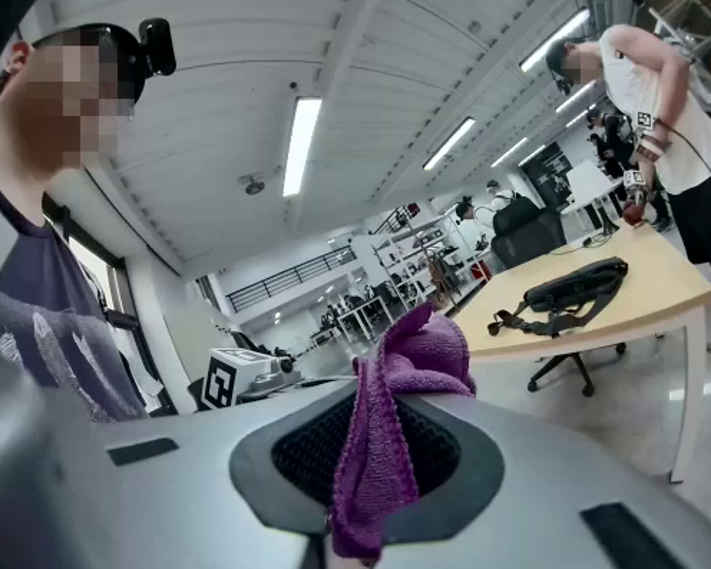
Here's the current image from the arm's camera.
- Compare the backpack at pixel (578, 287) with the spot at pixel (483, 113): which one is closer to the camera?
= backpack at pixel (578, 287)
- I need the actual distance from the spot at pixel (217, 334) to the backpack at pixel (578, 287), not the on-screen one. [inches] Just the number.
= 101.0
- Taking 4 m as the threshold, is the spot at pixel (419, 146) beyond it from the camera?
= no
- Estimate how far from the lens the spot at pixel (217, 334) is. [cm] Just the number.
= 195.9
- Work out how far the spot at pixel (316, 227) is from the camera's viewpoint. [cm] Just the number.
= 395.2
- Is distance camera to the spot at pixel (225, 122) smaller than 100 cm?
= no
